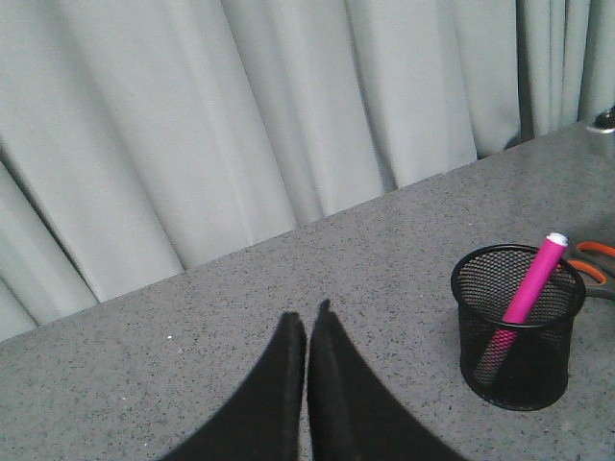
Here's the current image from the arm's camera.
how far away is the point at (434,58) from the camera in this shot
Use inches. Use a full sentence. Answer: The point at (434,58) sits 22.9 inches from the camera.
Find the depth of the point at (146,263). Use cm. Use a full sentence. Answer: The point at (146,263) sits 58.0 centimetres from the camera.
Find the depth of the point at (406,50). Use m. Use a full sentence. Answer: The depth of the point at (406,50) is 0.574 metres.
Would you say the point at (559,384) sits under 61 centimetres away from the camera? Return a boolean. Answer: True
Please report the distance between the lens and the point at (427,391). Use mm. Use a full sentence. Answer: The point at (427,391) lies at roughly 396 millimetres from the camera.
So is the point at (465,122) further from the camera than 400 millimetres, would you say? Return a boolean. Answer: True
